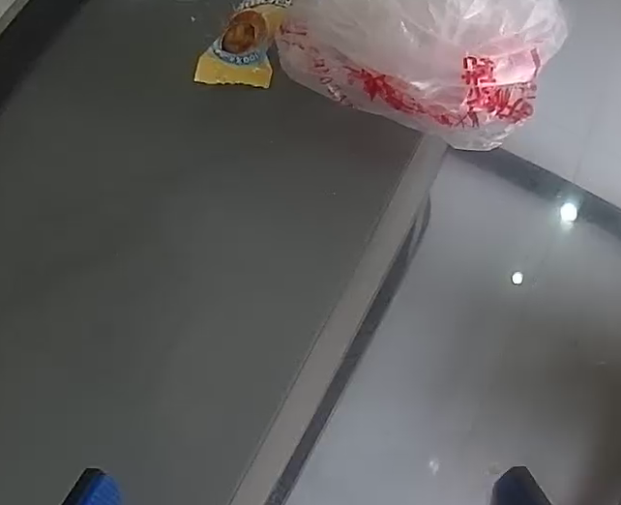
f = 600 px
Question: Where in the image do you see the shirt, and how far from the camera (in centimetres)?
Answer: I can't find the shirt in this picture.

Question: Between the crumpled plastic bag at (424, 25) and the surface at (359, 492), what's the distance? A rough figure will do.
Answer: Roughly 56 cm.

